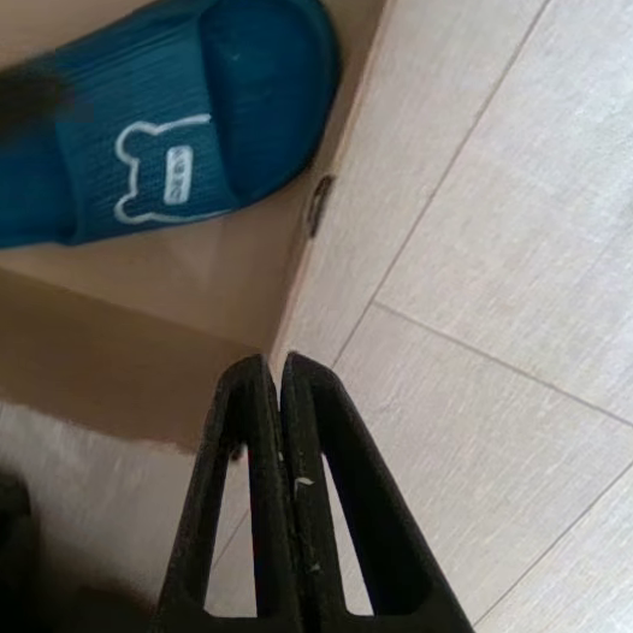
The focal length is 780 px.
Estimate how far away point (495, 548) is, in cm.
55.4
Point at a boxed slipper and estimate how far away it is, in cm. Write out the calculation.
Pixel: (148, 137)
Edges: (78, 39), (163, 227)
Size in the image = √((163 - 78)² + (227 - 39)²) = 206 px
Physical size ≈ 10.0 cm
Depth = focal length × physical size / size in the image = 780 × 10.0 / 206 = 37.9 cm
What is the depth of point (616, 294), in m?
0.438
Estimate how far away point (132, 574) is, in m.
0.652
